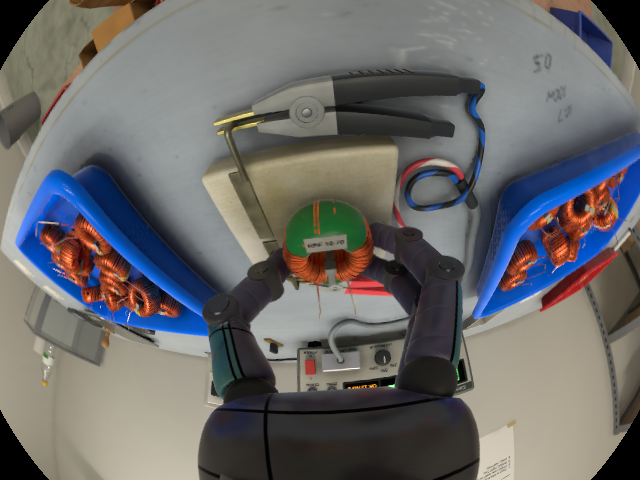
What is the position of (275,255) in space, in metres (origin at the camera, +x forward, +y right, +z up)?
(0.089, -0.018, -0.006)

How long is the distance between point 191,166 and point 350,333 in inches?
11.47

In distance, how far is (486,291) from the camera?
0.132 m

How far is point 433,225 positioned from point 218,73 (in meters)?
0.134

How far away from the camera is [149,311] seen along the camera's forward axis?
0.144 m

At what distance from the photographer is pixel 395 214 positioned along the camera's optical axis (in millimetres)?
110

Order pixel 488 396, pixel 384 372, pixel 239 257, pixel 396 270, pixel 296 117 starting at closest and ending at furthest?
pixel 296 117 < pixel 396 270 < pixel 239 257 < pixel 384 372 < pixel 488 396

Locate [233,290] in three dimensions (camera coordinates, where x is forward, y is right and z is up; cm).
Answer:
(7.1, -3.0, -1.8)

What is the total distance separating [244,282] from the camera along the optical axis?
74 mm

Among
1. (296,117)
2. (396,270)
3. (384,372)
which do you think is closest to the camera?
(296,117)

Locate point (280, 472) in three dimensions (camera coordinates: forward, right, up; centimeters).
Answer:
(1.7, -0.5, -3.1)

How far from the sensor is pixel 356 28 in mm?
46

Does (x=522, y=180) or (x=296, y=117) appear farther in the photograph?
(x=522, y=180)

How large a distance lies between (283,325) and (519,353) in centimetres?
75.4

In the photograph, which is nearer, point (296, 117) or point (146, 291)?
point (296, 117)

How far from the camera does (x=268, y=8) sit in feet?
0.129

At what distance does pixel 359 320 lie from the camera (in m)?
0.250

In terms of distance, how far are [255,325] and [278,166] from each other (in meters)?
0.238

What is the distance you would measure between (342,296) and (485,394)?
635mm

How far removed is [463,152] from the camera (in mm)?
82

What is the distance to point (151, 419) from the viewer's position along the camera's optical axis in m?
0.419

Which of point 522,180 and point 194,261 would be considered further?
point 194,261

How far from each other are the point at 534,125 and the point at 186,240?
21.6 centimetres
